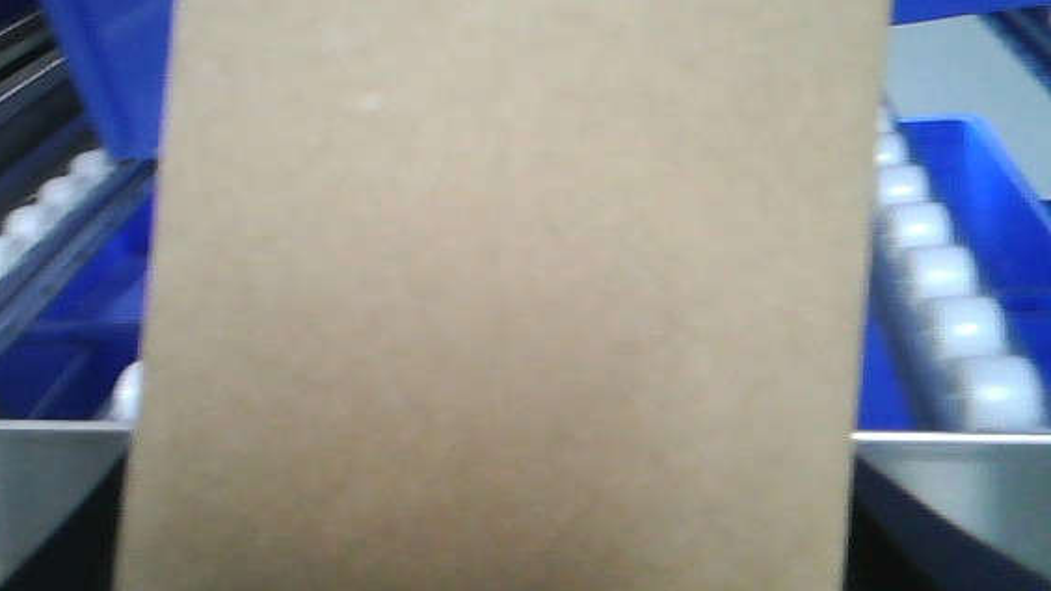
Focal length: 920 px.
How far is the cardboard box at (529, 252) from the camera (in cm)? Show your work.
Physical size ≈ 6.1 cm
Opposite edges: (154, 221), (866, 281)
Size in the image = √((866 − 154)² + (281 − 221)²) = 715 px
Distance from the camera = focal length × physical size ÷ size in the image = 920 × 6.1 ÷ 715 = 7.8 cm
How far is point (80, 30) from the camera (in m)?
0.562
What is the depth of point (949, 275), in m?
0.403
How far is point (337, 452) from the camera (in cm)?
7.9
